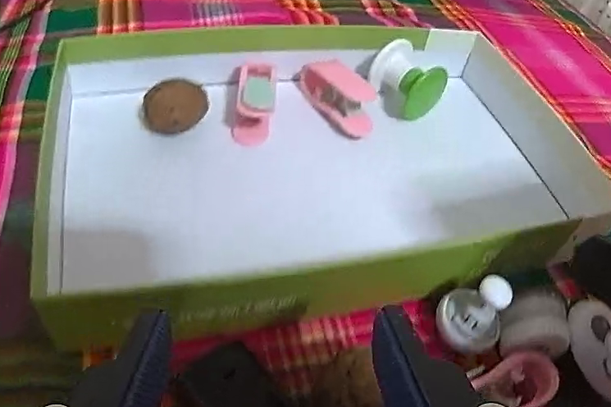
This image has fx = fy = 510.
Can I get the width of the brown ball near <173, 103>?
~0.030 m
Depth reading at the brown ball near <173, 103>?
~0.221 m
